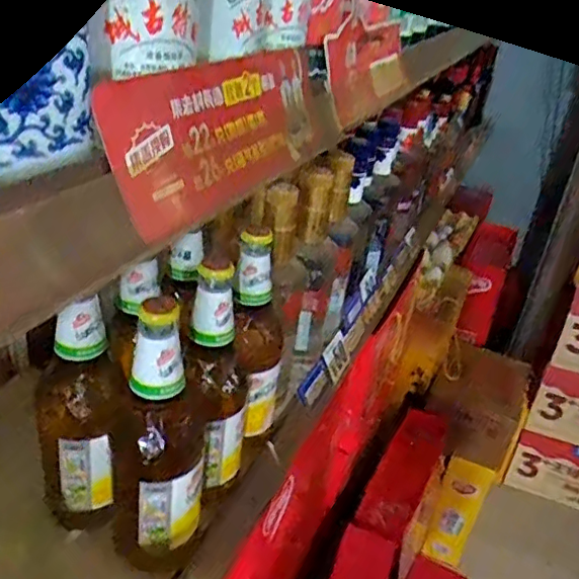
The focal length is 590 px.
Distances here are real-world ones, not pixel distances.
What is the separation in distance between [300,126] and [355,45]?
0.140m

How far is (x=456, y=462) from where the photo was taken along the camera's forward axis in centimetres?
145.0

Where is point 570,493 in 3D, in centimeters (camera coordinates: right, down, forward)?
(81.1, 58.9, 170.4)

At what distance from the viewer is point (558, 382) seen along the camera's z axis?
1477 millimetres

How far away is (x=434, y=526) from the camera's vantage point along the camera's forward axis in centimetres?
153.6

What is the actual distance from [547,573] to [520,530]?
122 millimetres

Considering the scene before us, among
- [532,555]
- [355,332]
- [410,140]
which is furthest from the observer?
[532,555]

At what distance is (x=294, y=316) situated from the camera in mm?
706

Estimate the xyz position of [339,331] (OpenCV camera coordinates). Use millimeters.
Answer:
(66, 56, 782)

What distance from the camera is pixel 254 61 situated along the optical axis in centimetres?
33.6

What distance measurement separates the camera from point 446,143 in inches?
64.35

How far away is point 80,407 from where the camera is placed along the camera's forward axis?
455 mm

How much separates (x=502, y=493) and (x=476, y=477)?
138mm

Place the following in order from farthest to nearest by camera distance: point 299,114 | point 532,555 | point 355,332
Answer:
point 532,555
point 355,332
point 299,114

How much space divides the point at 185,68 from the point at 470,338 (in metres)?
1.437

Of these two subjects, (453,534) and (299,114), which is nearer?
(299,114)

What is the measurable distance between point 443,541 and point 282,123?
1.450 meters

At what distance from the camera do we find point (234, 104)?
316mm

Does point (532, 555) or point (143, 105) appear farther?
point (532, 555)

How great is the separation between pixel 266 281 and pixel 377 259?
0.432 metres

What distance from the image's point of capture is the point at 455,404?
1.448m

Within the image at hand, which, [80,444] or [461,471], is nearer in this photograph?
[80,444]

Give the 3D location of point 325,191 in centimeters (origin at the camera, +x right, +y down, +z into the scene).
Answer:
(3.9, -10.6, 64.1)
